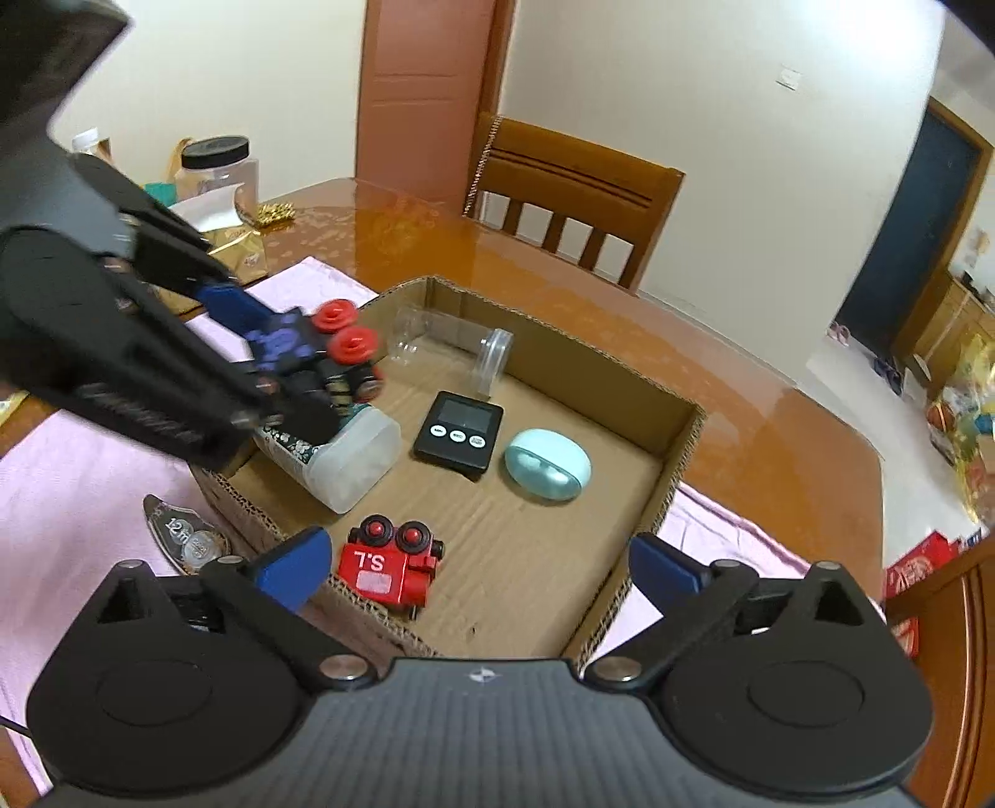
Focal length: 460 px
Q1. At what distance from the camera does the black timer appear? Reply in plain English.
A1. The depth of the black timer is 322 millimeters.

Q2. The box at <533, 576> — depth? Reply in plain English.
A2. In this image, the depth of the box at <533, 576> is roughly 268 millimeters.

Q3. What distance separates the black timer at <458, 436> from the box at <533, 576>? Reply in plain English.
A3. The box at <533, 576> lies at a distance from the black timer at <458, 436> of about 111 millimeters.

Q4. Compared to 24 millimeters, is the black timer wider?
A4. yes

